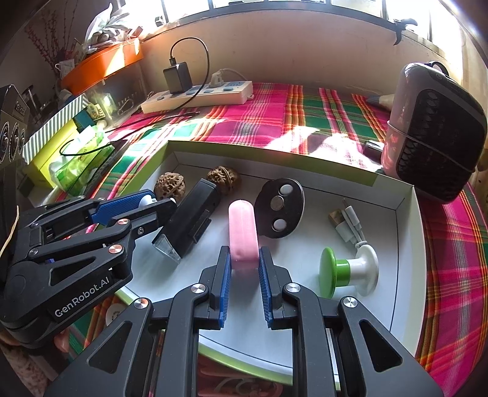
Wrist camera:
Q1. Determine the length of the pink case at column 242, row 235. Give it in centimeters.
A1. It's 4.7 cm long.

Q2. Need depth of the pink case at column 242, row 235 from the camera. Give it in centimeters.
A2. I'd estimate 11.7 cm.

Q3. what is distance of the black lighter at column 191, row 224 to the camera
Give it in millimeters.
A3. 129 mm from the camera.

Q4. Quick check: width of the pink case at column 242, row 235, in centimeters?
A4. I'd estimate 1.8 cm.

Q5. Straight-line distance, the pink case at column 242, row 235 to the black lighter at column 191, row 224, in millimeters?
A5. ~39 mm

